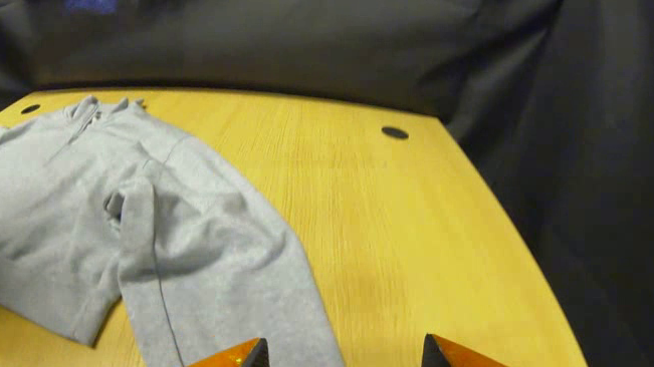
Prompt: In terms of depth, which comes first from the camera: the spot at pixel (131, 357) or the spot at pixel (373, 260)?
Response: The spot at pixel (131, 357)

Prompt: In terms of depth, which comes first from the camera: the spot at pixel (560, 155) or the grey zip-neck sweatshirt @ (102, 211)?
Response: The grey zip-neck sweatshirt @ (102, 211)

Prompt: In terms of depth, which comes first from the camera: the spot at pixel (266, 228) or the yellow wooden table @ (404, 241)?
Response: The spot at pixel (266, 228)

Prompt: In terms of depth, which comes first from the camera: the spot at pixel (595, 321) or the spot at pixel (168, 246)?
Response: The spot at pixel (168, 246)

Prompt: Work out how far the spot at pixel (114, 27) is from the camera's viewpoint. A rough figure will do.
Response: Approx. 541mm

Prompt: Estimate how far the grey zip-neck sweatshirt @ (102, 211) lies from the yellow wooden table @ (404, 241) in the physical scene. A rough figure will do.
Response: Approx. 352mm

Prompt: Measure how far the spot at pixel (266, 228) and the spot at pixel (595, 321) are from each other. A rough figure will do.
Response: Approx. 727mm

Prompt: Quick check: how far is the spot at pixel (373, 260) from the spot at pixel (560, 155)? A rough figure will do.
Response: Approx. 599mm

